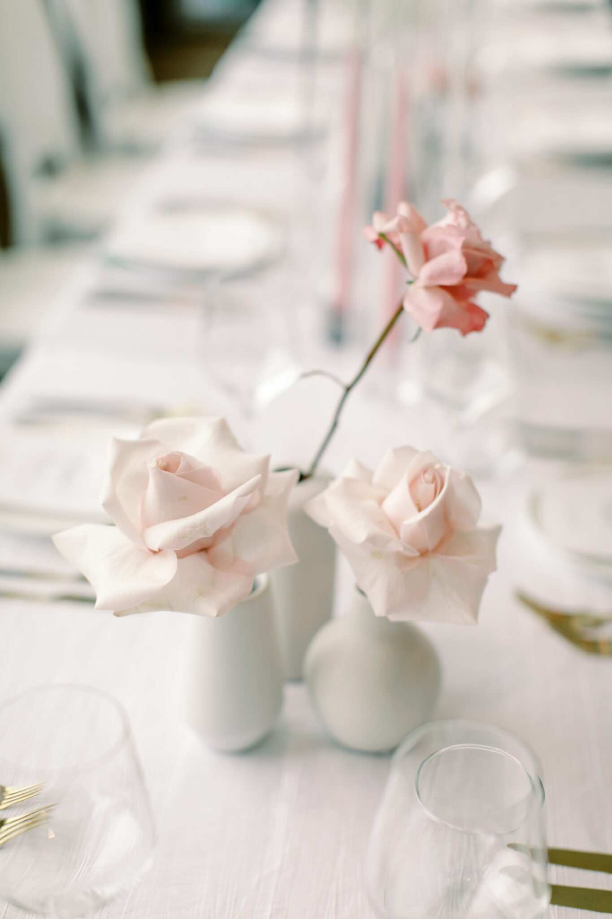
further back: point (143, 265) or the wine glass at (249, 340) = point (143, 265)
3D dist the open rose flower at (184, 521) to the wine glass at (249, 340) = 56 cm
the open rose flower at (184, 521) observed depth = 83 cm
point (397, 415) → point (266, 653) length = 45 cm
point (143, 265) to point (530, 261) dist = 45 cm
